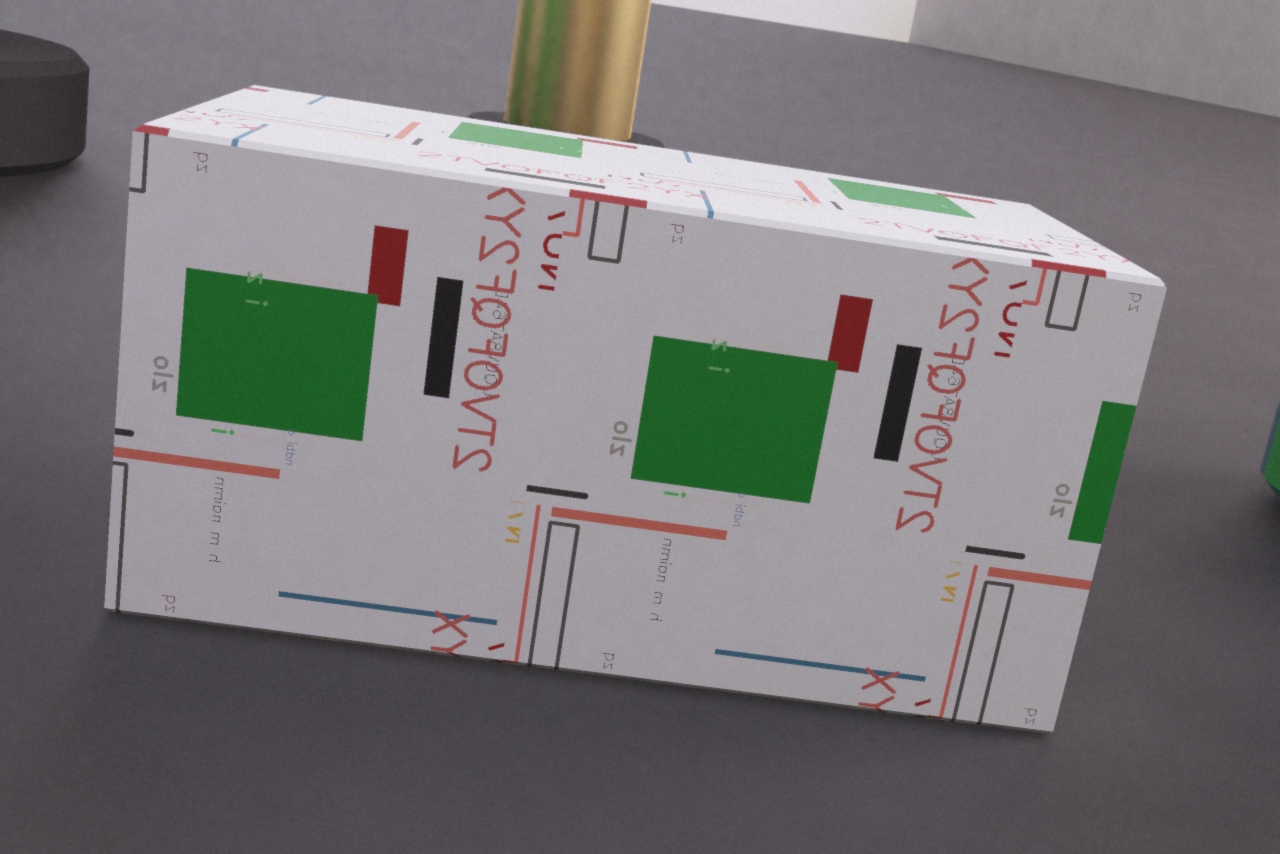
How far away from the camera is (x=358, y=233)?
18.7 cm

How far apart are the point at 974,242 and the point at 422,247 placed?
7.0 centimetres

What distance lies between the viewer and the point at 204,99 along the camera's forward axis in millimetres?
731

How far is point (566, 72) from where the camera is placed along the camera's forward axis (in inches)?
19.59

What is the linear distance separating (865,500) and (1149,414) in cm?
23.1

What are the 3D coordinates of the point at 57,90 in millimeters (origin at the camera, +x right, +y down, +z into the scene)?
(-182, -105, 481)

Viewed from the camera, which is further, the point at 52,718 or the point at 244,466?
the point at 244,466

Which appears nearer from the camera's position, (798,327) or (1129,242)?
(798,327)

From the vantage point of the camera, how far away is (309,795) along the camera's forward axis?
0.547 ft

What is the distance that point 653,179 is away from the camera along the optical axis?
0.208 meters

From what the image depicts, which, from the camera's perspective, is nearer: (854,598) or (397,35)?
(854,598)

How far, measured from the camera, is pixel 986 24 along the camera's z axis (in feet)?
14.586

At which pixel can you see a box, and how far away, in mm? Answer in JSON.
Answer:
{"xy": [614, 408], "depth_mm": 194}

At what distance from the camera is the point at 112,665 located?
18.8 centimetres

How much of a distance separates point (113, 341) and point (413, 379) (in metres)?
0.152

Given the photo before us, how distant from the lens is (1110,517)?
12.21 inches

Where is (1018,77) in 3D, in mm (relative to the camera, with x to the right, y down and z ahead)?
(765, -706, 3105)

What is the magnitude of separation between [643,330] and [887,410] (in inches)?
1.29
